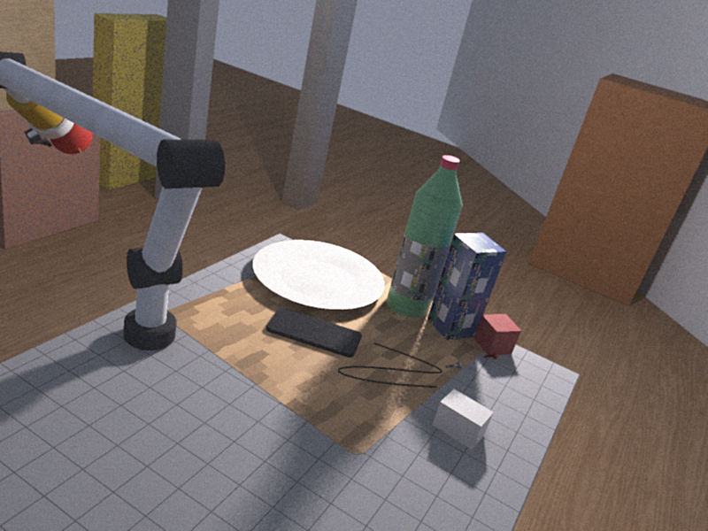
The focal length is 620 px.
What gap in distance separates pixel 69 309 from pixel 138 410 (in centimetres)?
174.2

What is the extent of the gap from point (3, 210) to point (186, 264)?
77.1 centimetres

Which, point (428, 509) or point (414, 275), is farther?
point (414, 275)

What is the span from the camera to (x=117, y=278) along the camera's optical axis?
104.22 inches

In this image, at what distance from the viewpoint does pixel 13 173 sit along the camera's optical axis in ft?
8.343

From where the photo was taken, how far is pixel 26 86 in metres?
0.963

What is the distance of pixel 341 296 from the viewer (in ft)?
3.976

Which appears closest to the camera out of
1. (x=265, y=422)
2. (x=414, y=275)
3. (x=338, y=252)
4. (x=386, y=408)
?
(x=265, y=422)

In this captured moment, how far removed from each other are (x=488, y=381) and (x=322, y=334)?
0.299 meters

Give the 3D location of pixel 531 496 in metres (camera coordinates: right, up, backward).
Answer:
(0.582, -0.759, -2.045)

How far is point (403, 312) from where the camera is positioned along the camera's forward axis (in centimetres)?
120.6

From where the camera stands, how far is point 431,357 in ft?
3.624

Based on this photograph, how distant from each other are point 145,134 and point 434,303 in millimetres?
626

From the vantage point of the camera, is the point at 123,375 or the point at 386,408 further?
the point at 386,408

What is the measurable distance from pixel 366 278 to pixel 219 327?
0.354 m

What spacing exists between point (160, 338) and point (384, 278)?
20.68 inches

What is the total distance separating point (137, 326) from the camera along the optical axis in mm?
949

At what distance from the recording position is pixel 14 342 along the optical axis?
85.42 inches

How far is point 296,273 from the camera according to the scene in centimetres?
125.3

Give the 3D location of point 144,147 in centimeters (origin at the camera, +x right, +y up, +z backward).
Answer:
(-26.4, 14.9, -78.7)

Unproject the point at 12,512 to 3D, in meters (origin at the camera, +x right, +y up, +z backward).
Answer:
(-0.370, -0.269, -0.677)

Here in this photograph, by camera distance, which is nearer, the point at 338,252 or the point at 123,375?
the point at 123,375

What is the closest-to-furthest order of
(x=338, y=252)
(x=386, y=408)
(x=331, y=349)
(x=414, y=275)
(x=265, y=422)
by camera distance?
(x=265, y=422)
(x=386, y=408)
(x=331, y=349)
(x=414, y=275)
(x=338, y=252)
